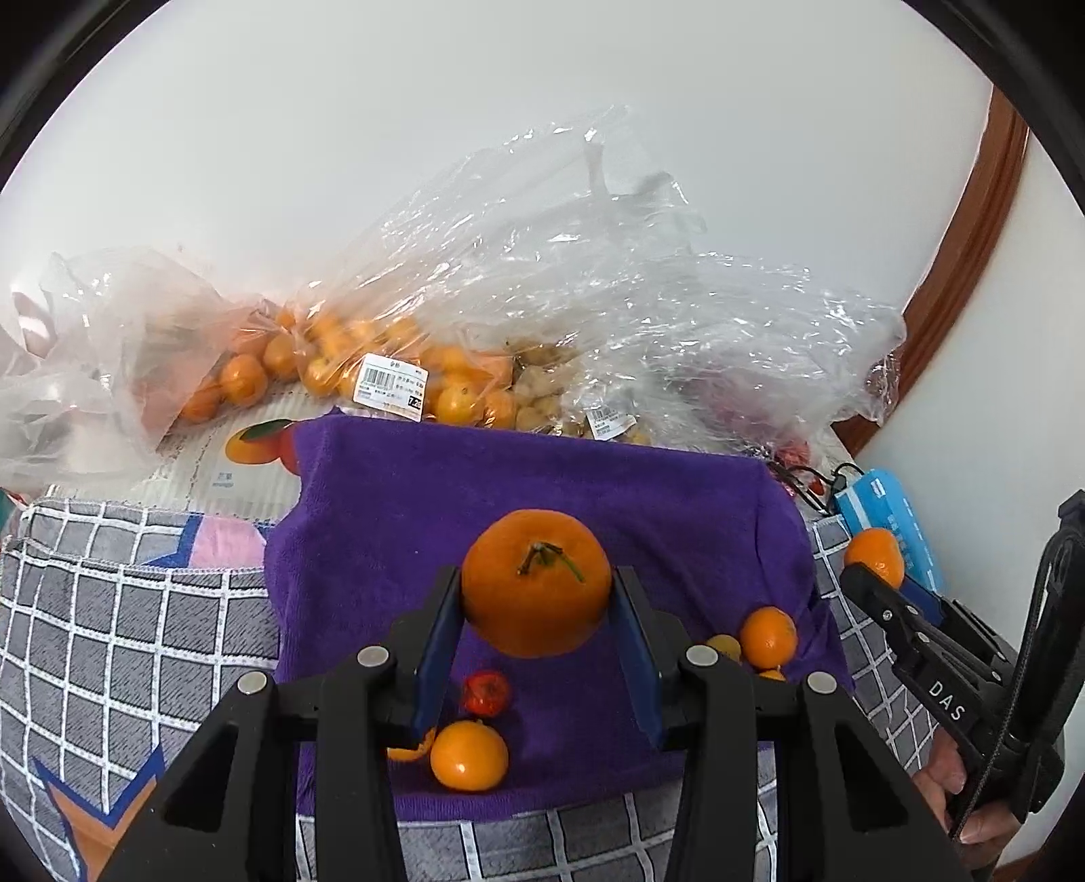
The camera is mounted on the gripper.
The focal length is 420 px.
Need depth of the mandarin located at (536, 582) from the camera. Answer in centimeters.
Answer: About 10.0 cm.
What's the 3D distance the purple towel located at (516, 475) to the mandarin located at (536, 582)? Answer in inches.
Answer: Roughly 6.7 in in a straight line.
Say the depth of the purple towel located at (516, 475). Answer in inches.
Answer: I'd say 10.5 in.
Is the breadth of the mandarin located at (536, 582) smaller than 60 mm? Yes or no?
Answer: yes
